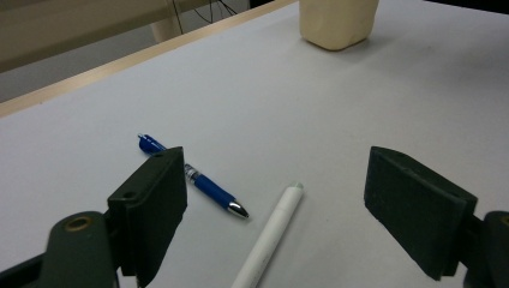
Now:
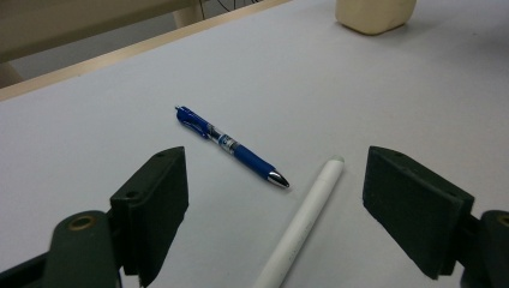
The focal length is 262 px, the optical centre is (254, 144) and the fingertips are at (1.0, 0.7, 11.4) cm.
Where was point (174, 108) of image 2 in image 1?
[137, 137]
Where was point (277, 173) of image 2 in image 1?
[237, 203]
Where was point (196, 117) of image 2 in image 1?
[158, 145]
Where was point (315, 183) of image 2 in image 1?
[273, 212]
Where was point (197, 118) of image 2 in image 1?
[159, 147]
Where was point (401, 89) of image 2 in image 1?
[361, 107]
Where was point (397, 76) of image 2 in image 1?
[358, 93]
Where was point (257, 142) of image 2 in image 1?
[218, 171]
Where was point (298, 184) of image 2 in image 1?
[257, 213]
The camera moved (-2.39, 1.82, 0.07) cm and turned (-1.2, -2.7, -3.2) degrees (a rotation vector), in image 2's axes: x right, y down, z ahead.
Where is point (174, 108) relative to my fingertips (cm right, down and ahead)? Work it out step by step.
Match in image 1: (137, 137)
Lens distortion: small
Without the rotation = (137, 137) rotated by (1.2, 2.7, 3.2) degrees = (152, 126)
Disparity in x = 152 - 174 = -22 px
Pixels from centre = 152 - 254 = -102 px
Depth = (focal length · move right - pixels from centre · move ahead) / disparity = (262 · (-2.39) - (-102) · 0.07) / (-22) = (-626.18 - (-7.14)) / (-22) = -619.04 / (-22) = 28.1 cm
Right of the camera = (x - centre x) · depth / focal length = (174 - 254) · 28.1 / 262 = -8.6 cm
Down from the camera = (y - centre y) · depth / focal length = (108 - 144) · 28.1 / 262 = -3.9 cm
Offset = (right, down, depth) - fingertips = (-8.6, -3.9, 28.1) - (1.0, 0.7, 11.4) = (-9.6, -4.6, 16.7) cm
Between the fingers? no
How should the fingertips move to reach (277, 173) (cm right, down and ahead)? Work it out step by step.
Match in image 1: (237, 203)
Lens distortion: small
Without the rotation = (237, 203) rotated by (1.2, 2.7, 3.2) degrees = (246, 196)
Disparity in x = 246 - 277 = -31 px
Pixels from centre = 246 - 254 = -8 px
Depth = (focal length · move right - pixels from centre · move ahead) / disparity = (262 · (-2.39) - (-8) · 0.07) / (-31) = (-626.18 - (-0.56)) / (-31) = -625.62 / (-31) = 20.2 cm
Right of the camera = (x - centre x) · depth / focal length = (277 - 254) · 20.2 / 262 = 1.8 cm
Down from the camera = (y - centre y) · depth / focal length = (173 - 144) · 20.2 / 262 = 2.2 cm
Offset = (right, down, depth) - fingertips = (1.8, 2.2, 20.2) - (1.0, 0.7, 11.4) = (0.8, 1.5, 8.8) cm
Between the fingers? no
